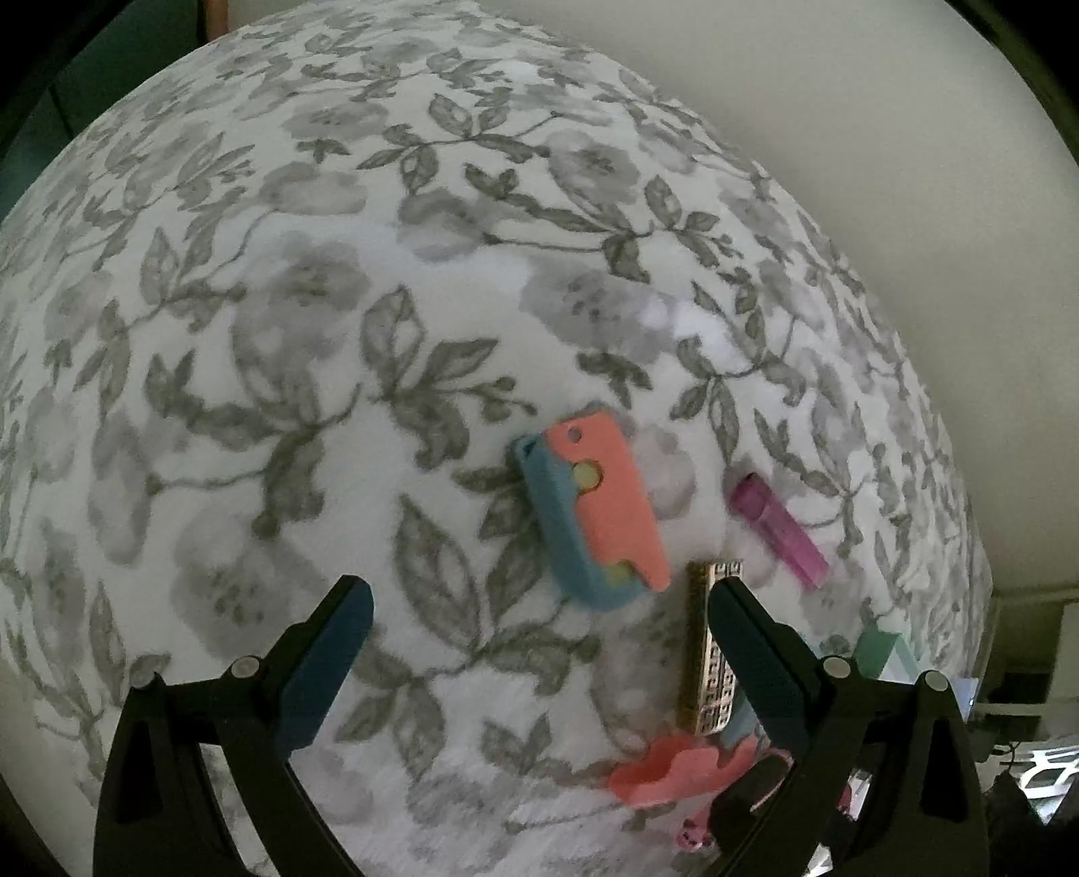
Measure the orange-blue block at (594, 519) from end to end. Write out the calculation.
Real size ≈ 6.8 cm
Opposite edges: (561, 422), (623, 603)
Apparent size = √((623 - 561)² + (603 - 422)²) = 191 px
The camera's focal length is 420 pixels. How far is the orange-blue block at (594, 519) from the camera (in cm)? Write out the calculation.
Depth = focal length · real size / apparent size = 420 · 6.8 / 191 = 15.0 cm
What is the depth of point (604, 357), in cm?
17.6
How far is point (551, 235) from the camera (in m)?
0.183
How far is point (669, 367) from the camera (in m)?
0.185
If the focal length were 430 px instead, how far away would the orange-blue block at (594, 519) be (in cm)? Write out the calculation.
Depth = focal length · real size / apparent size = 430 · 6.8 / 191 = 15.3 cm
